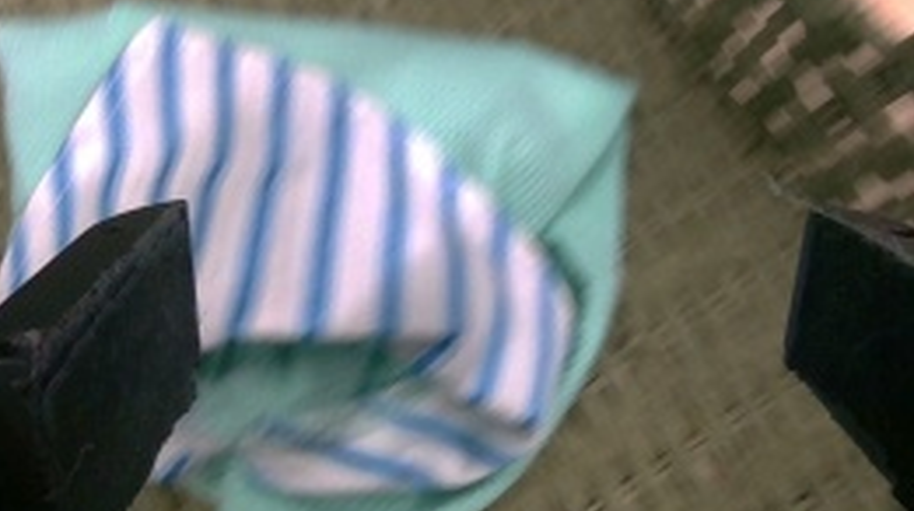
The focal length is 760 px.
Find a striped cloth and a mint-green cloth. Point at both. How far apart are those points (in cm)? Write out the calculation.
Striped cloth: pixel (362, 253), depth ~ 17.7 cm
Mint-green cloth: pixel (523, 113), depth ~ 19.9 cm
Difference across the image ~ 5.3 cm
Depth difference = 19.9 - 17.7 = 2.2 cm
Straight-line distance = sqrt(difference across the image**2 + depth difference**2) = sqrt(5.3**2 + 2.2**2) = 5.7 cm
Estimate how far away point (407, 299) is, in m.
0.17
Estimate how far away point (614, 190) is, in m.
0.21
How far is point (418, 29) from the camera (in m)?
0.22
